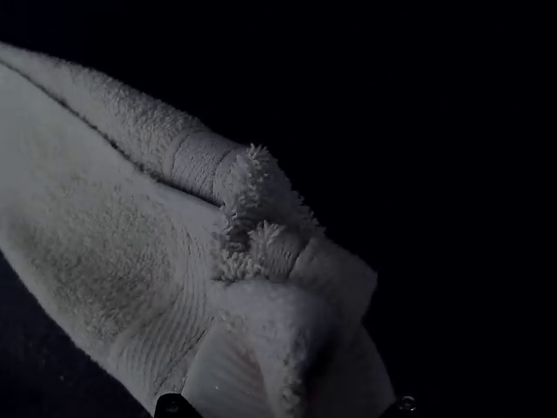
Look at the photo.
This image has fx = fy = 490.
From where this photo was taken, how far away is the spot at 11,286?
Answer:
0.234 metres
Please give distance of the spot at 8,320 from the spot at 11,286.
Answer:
0.022 metres
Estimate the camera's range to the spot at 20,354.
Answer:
0.230 metres
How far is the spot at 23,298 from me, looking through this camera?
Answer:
0.229 metres
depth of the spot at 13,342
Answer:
0.232 metres
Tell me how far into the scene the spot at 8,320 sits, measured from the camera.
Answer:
0.234 metres
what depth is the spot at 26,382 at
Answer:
0.227 metres
